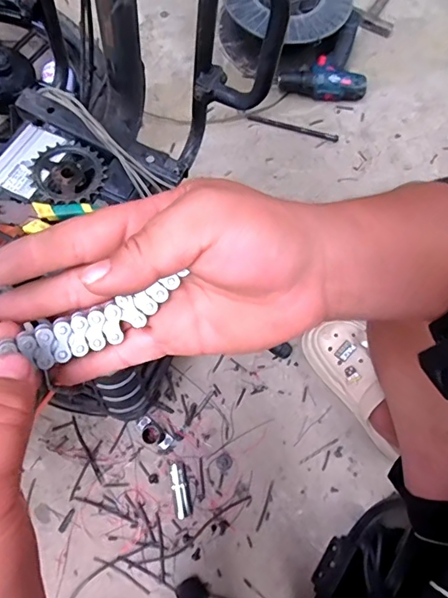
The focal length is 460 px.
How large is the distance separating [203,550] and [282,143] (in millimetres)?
781

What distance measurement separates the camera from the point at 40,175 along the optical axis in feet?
1.807

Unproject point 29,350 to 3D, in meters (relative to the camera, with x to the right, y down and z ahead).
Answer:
(-0.091, 0.024, 0.216)

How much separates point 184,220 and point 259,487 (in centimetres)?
65.9

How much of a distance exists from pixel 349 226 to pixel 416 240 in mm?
36

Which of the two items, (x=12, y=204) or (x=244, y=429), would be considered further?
(x=244, y=429)

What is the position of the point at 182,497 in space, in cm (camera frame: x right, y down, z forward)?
(-6.5, 31.3, 72.6)

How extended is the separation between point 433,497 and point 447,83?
1052 mm

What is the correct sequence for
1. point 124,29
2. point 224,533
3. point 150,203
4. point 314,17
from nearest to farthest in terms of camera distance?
point 150,203 < point 124,29 < point 224,533 < point 314,17

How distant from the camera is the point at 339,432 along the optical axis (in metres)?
0.784

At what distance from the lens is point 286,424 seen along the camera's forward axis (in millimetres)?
784

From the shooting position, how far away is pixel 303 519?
737 millimetres

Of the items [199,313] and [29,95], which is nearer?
[199,313]

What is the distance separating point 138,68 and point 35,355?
44.2 centimetres

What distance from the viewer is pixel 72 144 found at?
57.2 cm

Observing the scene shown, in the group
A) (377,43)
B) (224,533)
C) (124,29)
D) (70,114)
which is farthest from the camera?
(377,43)

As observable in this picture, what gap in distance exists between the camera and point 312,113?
101.2 centimetres

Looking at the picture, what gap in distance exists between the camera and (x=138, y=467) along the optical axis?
2.448ft

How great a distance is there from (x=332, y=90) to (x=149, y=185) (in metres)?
0.631

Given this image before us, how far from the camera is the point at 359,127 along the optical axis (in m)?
1.015

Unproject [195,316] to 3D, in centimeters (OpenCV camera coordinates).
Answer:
(-1.4, 0.9, 23.0)

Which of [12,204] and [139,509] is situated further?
[139,509]

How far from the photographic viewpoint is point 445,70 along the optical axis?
112.0 cm
